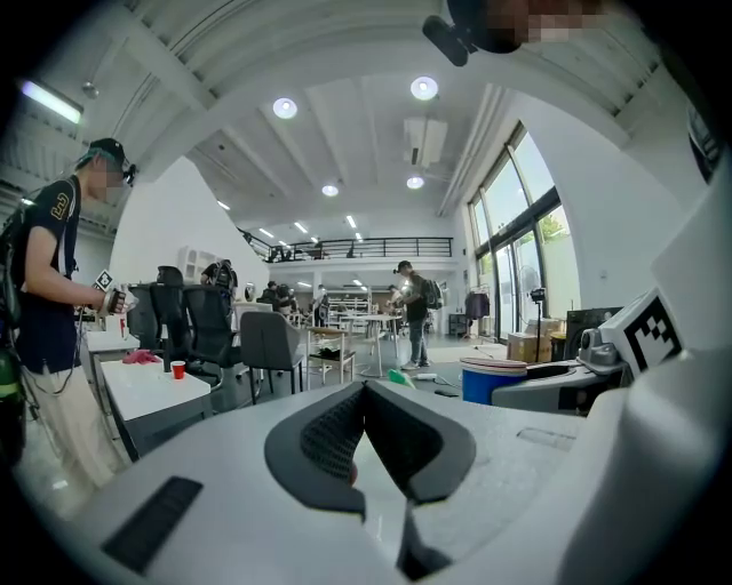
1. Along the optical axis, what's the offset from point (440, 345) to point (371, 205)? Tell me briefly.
2.51 m more distance.
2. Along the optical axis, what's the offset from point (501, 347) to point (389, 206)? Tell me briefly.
3.21 m more distance.
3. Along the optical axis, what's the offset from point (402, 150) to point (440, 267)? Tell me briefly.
1.31 m more distance.
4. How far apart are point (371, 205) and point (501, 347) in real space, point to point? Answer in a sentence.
That's roughly 6.35 m.
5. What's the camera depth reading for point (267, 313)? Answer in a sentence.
It's about 1.03 m away.
